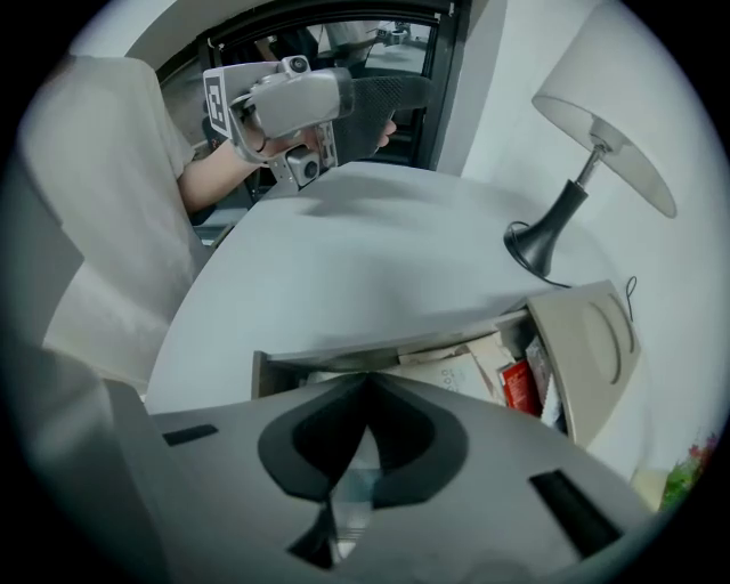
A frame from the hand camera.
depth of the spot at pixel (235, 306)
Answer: about 155 mm
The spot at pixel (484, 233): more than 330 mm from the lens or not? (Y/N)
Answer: N
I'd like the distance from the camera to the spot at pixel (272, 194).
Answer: about 288 mm
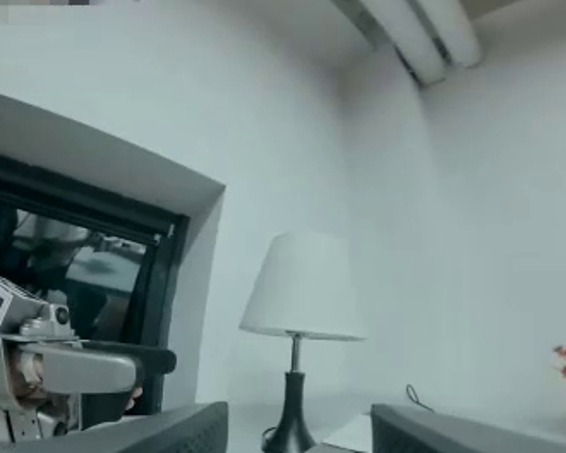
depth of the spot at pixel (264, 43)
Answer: about 1187 mm
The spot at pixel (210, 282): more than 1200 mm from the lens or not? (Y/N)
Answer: N
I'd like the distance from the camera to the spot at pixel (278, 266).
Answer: about 400 mm
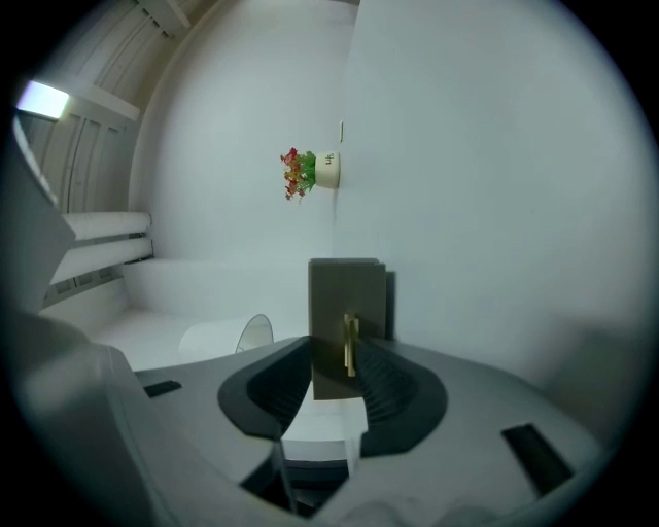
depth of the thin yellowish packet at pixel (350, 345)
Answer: about 107 mm
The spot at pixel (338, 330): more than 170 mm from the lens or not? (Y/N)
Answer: N
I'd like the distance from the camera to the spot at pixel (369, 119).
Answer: about 150 mm
